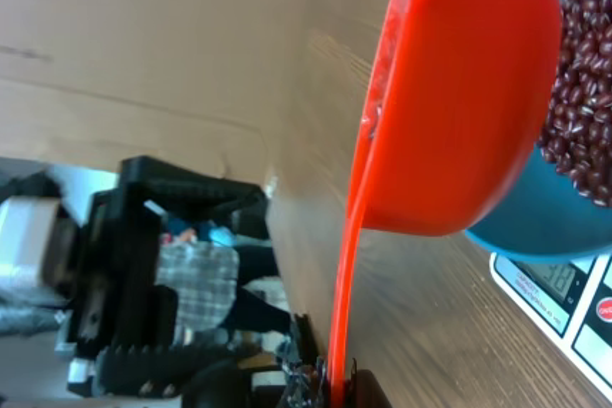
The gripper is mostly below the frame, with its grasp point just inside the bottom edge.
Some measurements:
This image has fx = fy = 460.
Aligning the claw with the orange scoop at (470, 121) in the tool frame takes 0.02m right and 0.05m up.
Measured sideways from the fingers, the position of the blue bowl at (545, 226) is 0.08m right.
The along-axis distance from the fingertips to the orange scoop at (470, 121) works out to 0.02m.
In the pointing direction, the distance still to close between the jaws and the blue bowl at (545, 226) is 0.09m.
